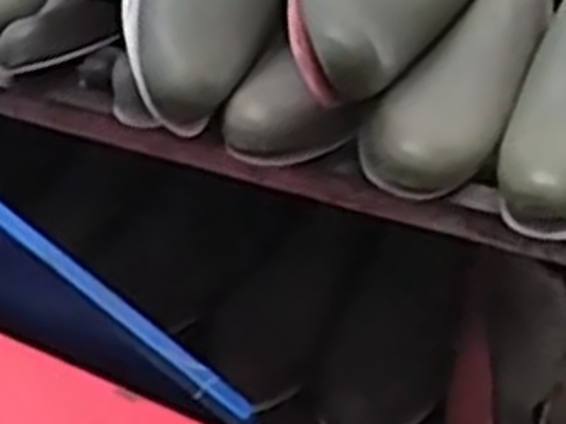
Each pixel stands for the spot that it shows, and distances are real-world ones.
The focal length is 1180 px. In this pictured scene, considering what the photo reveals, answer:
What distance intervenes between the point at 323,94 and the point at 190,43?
0.321ft

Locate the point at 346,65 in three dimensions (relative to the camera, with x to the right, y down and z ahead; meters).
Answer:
(0.038, -0.088, 0.711)

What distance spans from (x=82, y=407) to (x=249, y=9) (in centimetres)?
27.7

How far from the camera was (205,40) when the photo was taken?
2.478 feet

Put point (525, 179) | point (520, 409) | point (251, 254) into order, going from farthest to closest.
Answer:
point (251, 254)
point (520, 409)
point (525, 179)

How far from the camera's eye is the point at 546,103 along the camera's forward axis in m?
0.772

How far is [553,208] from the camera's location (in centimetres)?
73.2

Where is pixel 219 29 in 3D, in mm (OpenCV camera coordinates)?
(-41, -118, 759)

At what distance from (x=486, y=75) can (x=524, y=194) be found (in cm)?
10.2

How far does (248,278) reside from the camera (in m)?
1.023

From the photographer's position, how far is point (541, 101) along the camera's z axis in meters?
0.774

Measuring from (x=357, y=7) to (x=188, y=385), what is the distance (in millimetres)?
301

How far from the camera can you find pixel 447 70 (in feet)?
2.630

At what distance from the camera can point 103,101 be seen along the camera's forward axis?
0.821 metres

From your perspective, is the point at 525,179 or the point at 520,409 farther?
the point at 520,409

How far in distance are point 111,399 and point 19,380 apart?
0.056m

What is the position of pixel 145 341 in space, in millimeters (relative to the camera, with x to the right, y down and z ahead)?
(-97, 91, 841)

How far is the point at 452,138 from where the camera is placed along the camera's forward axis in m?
0.755

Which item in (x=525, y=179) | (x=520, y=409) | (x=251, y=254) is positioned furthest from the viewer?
(x=251, y=254)

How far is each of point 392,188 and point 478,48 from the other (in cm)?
13.3

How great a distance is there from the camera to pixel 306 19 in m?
0.729

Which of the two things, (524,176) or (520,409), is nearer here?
(524,176)
